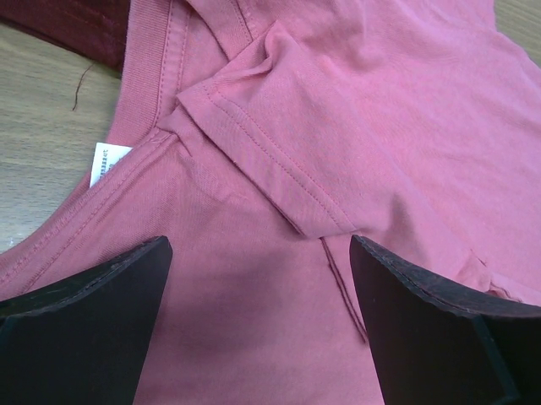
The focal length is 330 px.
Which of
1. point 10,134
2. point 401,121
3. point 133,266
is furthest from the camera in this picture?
point 401,121

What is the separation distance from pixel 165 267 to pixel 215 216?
0.114 ft

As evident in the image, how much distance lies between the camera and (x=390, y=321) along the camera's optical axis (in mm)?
103

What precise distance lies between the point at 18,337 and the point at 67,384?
2.3 cm

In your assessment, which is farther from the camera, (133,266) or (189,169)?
(189,169)

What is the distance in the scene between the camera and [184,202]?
0.157 m

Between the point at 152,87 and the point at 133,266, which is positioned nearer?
the point at 133,266

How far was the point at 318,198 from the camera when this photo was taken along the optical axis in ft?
0.539

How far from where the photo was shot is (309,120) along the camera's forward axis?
6.50 inches

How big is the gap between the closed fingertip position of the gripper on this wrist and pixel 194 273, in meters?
0.036

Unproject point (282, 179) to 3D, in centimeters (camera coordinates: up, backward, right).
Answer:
(1.4, -16.5, 0.5)

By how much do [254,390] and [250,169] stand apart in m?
0.107

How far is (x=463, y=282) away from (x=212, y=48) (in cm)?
19.9

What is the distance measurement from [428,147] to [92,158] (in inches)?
8.46

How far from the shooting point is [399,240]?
0.184 meters

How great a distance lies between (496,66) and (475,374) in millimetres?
311

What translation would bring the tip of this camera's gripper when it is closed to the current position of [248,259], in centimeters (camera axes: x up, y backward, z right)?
(-1.0, -1.9, -0.6)

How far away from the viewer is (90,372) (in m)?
0.087

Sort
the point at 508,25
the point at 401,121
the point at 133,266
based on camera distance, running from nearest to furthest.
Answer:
the point at 133,266, the point at 401,121, the point at 508,25

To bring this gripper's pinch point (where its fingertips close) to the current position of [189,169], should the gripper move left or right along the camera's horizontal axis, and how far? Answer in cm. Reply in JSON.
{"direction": "left", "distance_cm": 3.4}

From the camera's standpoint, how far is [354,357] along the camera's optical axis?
18.1cm

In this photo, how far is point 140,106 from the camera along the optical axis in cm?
15.5

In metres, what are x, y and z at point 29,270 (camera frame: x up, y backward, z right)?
(-0.025, -0.130, -0.097)

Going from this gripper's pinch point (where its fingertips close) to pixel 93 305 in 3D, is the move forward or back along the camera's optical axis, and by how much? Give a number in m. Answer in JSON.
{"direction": "back", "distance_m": 0.061}

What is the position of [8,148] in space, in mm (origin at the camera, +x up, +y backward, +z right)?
(26, -141, -114)

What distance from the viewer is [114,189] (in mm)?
139
